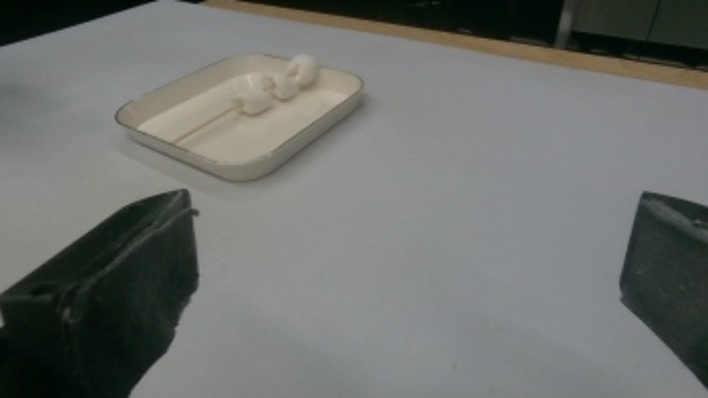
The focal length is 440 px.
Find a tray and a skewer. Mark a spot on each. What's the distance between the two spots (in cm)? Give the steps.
Tray: at (260, 161), depth ≈ 26.6 cm
Skewer: at (202, 123), depth ≈ 33.8 cm
Difference in the image plane ≈ 7.0 cm
Depth difference = 33.8 − 26.6 = 7.2 cm
Distance = √(difference in the image plane² + depth difference²) = √(7.0² + 7.2²) = 10.0 cm
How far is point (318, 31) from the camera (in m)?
0.516
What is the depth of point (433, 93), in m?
0.366
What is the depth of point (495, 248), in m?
0.221
